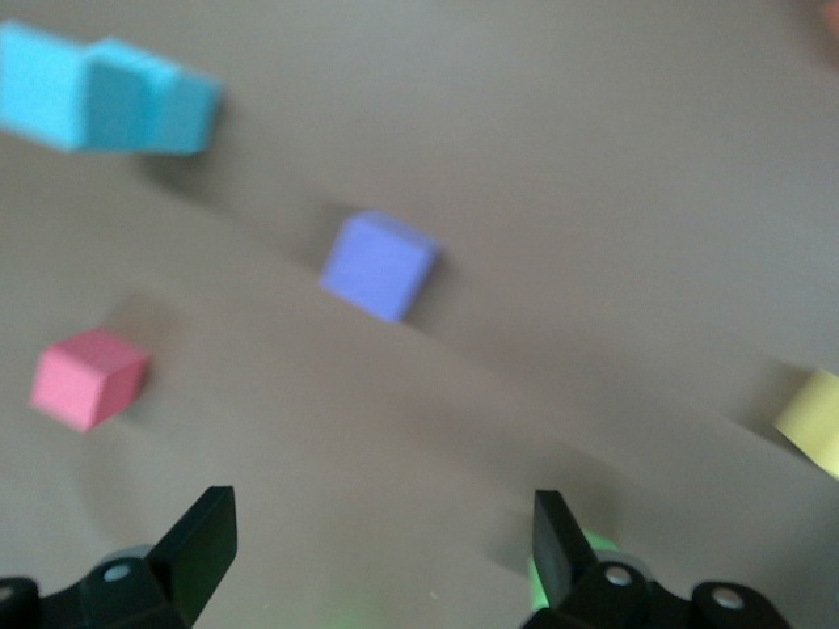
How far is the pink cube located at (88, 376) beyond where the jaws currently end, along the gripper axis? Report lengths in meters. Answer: 0.275 meters
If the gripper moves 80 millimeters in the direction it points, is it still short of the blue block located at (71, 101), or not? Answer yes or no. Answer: Yes
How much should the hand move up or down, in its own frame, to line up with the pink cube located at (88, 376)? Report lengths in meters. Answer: Down by 0.024 meters
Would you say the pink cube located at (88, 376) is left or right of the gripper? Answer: Left
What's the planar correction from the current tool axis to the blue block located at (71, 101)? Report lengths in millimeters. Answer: Left by 208 millimeters, up by 176 millimeters
